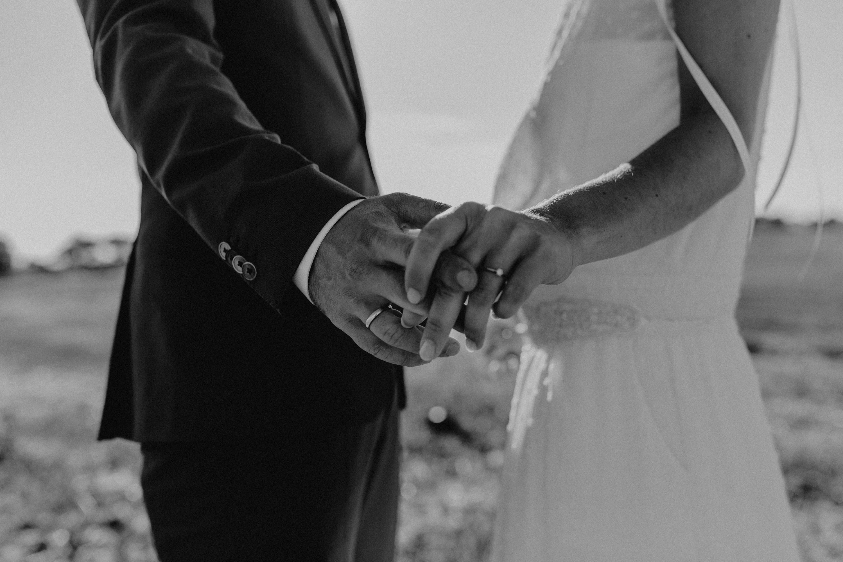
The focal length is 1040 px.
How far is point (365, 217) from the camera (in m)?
0.799
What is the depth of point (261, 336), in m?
1.032
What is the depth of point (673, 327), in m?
1.052
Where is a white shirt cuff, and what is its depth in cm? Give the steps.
Position in the image: (314, 247)
Edges: (296, 286), (357, 199)
Apparent span = sqrt((357 - 296)**2 + (286 - 199)**2) = 106 px
Actual span ~ 8.5 cm
Depth = focal length * actual span / apparent span = 1040 * 8.5 / 106 = 83.4 cm
